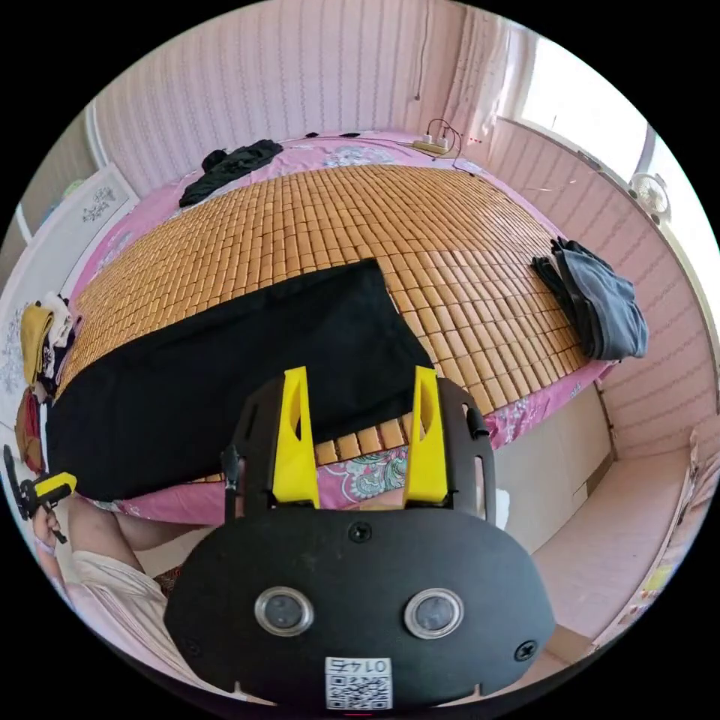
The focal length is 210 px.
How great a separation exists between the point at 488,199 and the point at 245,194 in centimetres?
85.8

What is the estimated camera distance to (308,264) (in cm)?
34.9

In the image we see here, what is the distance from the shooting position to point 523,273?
14.39 inches

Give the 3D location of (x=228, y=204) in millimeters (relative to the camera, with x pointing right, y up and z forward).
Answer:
(-443, 545, 491)

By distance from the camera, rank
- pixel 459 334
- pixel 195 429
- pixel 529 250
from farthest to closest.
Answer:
pixel 529 250
pixel 459 334
pixel 195 429

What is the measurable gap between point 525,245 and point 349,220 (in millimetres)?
495

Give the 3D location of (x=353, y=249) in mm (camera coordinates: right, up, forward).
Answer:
(-14, 228, 368)

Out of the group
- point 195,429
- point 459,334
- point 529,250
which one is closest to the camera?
point 195,429

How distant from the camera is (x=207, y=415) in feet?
0.782

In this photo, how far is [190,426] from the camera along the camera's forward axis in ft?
0.762

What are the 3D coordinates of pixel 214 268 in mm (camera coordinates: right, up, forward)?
(-324, 218, 368)

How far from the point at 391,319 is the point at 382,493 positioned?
0.760ft

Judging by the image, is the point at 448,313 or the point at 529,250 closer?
the point at 448,313

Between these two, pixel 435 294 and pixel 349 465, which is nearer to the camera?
pixel 349 465

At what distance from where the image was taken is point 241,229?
16.43 inches

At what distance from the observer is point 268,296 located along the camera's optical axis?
0.299 m

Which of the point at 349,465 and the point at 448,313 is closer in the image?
the point at 349,465

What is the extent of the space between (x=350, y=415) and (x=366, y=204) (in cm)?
52.9

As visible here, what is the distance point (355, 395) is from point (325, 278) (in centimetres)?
18.8

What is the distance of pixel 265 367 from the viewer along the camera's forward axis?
0.257 m

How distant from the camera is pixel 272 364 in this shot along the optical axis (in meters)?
0.258

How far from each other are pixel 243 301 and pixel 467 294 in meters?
0.379

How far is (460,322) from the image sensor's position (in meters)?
0.308
